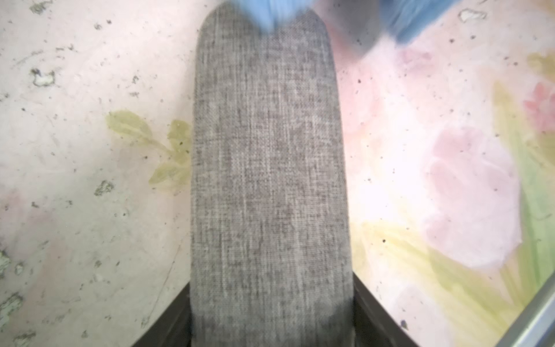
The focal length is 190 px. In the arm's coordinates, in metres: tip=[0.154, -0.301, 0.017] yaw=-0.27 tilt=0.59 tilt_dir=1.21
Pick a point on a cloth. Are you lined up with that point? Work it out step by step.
Cloth: at (284, 82)
Going straight down, the gripper lands at: (273, 273)
Gap right in the picture ~ 0.001 m
Gap up in the picture ~ 0.075 m
Picture right, in the arm's axes = (cos(yaw), sin(yaw)) = (cos(-0.27), sin(-0.27)) = (0.964, -0.267)
Picture up, in the arm's axes = (-sin(yaw), cos(yaw)) = (0.267, 0.964)
Move = gap right * picture right + gap up * picture up = 0.001 * (0.964, -0.267) + 0.075 * (0.267, 0.964) = (0.021, 0.072) m
New position = tip + move = (0.154, -0.301) + (0.021, 0.072) = (0.175, -0.229) m
Length of the move = sqrt(0.021**2 + 0.072**2) = 0.075 m
Lined up (within 0.02 m)? 0.075 >= 0.02, so no
